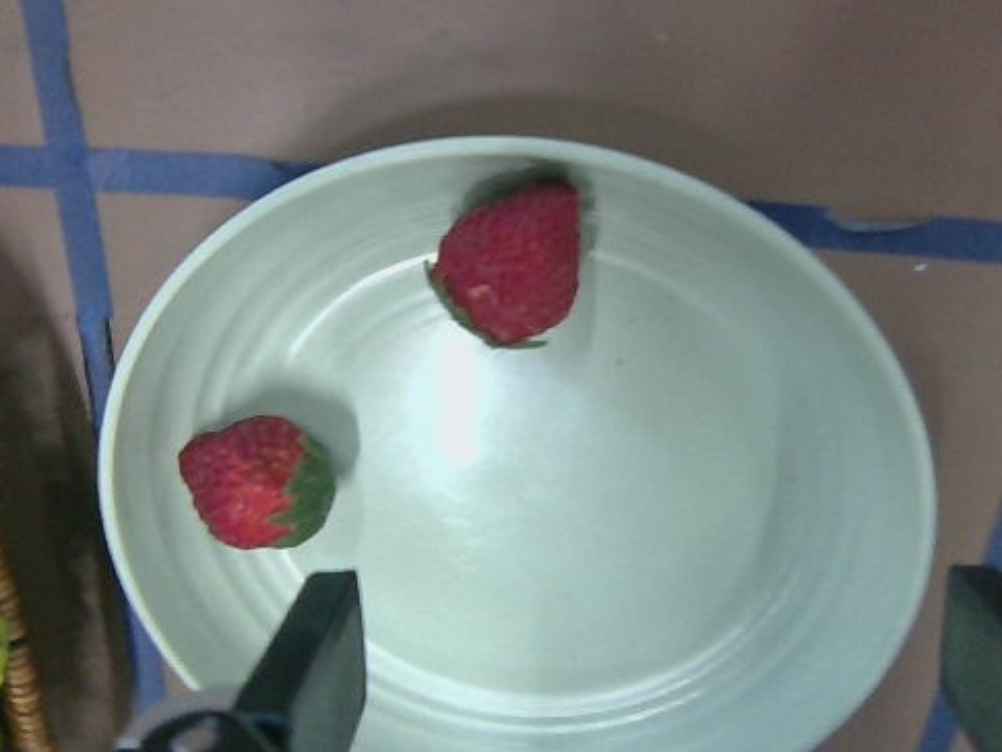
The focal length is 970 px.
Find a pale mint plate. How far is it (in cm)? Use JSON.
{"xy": [689, 604], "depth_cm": 25.8}
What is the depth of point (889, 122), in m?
0.20
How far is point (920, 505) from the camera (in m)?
0.22
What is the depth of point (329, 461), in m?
0.24
